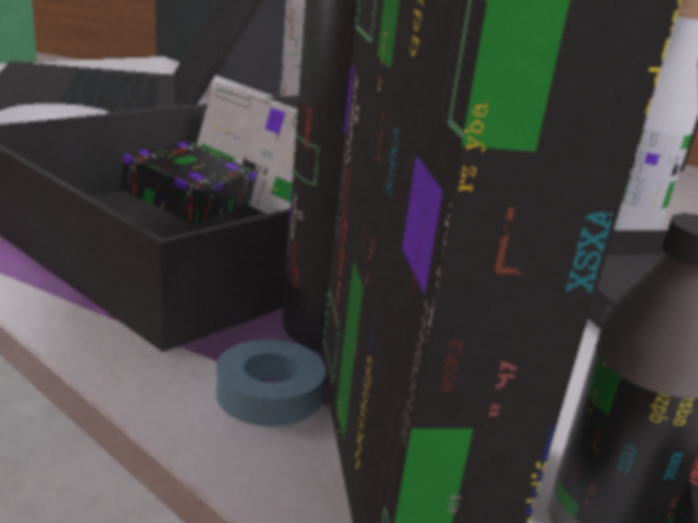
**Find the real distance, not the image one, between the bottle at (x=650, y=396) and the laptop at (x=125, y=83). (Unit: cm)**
~91.8 centimeters.

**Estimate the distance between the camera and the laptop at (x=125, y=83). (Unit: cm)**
~105.7 centimeters.

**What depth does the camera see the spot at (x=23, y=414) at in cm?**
~135.5 centimeters.

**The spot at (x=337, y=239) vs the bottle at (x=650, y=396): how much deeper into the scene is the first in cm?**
~11.9 centimeters.

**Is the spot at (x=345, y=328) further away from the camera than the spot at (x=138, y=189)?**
No.

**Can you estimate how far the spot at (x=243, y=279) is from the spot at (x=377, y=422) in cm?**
~22.1 centimeters.

